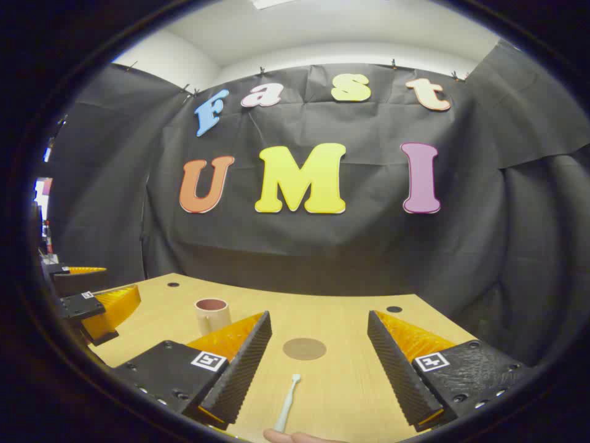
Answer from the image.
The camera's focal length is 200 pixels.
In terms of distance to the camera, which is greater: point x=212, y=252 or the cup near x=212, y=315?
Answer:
Point x=212, y=252
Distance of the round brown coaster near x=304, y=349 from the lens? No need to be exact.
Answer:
341 millimeters
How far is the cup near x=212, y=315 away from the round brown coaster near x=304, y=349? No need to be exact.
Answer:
210 millimeters
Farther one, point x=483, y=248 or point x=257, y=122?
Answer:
Point x=257, y=122
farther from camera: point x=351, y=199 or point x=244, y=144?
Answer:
Point x=244, y=144
